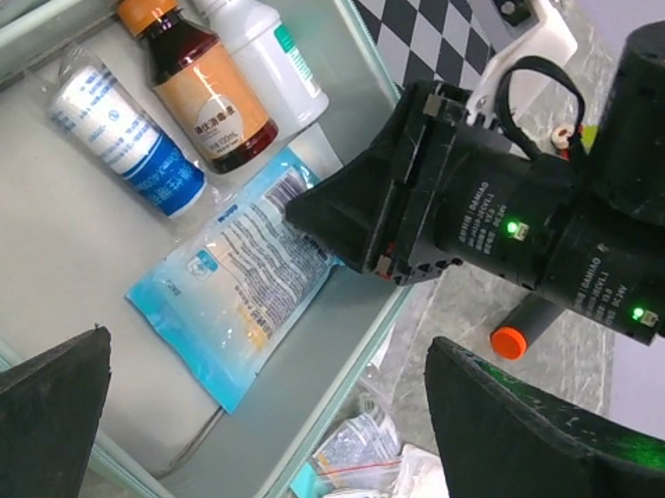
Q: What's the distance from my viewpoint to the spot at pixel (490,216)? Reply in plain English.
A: Looking through the camera, the spot at pixel (490,216) is about 24.9 centimetres away.
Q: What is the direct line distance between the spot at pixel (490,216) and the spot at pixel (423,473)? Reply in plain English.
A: Straight-line distance, the spot at pixel (490,216) to the spot at pixel (423,473): 28.5 centimetres.
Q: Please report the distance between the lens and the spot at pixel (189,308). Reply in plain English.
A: The depth of the spot at pixel (189,308) is 30.2 centimetres.
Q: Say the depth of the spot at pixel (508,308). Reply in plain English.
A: The spot at pixel (508,308) sits 58.1 centimetres from the camera.
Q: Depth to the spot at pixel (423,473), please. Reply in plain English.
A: Along the camera's viewing axis, the spot at pixel (423,473) is 45.1 centimetres out.
